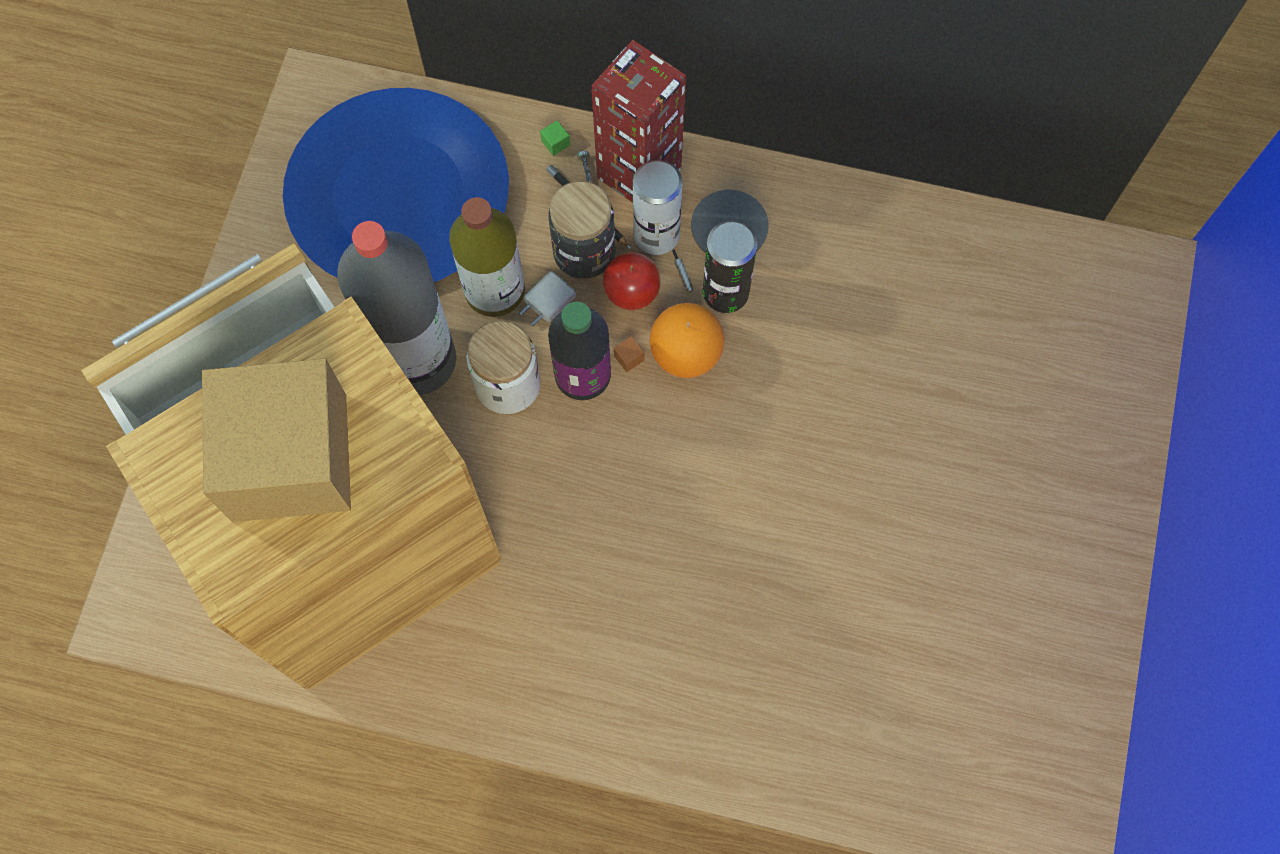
### I need the actual distance from the block at pixel <555, 138> to the jar at pixel <503, 367>, not the on-screen one. Answer in metres. Just the number.
0.33

### Between the bottle at pixel <487, 259> and the plate at pixel <391, 173>, what's the distance in metres? Just the number.
0.26

### How far does the spot at <367, 185> sit from the spot at <106, 672> in metres? Just the number.
0.93

